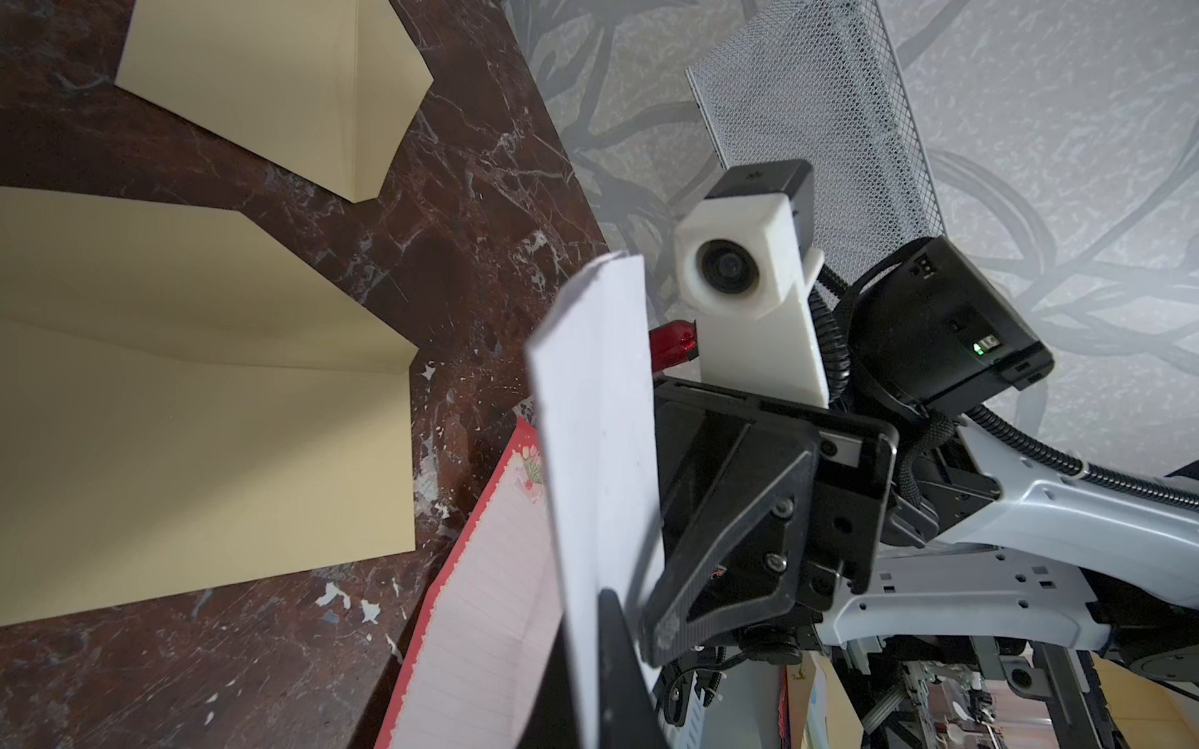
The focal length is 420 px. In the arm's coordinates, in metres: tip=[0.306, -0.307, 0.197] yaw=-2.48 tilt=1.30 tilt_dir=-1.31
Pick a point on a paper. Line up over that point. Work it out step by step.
Paper: pixel (305, 79)
Going straight down, the gripper lands at: (258, 650)
Gap right in the image ~ -0.103 m (as if seen from straight overhead; perspective puts the point's pixel right of the landing spot)
Gap up in the image ~ 0.304 m
Image right, in the arm's axes = (cos(yaw), sin(yaw)) = (cos(-2.48), sin(-2.48)) = (-0.789, -0.614)
Image up, in the arm's axes = (-sin(yaw), cos(yaw)) = (0.614, -0.789)
Move = gap right * image right + gap up * image up = -0.103 * (-0.789, -0.614) + 0.304 * (0.614, -0.789) = (0.268, -0.177) m
New position = tip + move = (0.306, -0.307) + (0.268, -0.177) = (0.574, -0.484) m
Distance to move = sqrt(0.268**2 + (-0.177)**2) = 0.321 m
Already lined up (within 0.02 m)? 0.321 >= 0.02, so no
